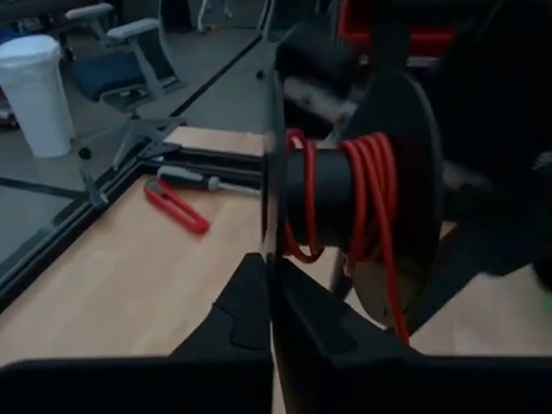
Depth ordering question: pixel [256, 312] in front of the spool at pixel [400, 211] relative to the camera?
yes
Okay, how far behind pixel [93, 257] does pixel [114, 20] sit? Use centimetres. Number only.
175.5
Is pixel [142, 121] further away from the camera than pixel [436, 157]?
yes
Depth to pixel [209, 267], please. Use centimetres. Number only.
48.0
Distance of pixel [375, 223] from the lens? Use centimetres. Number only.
12.0
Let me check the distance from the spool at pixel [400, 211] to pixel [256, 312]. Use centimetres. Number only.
6.1
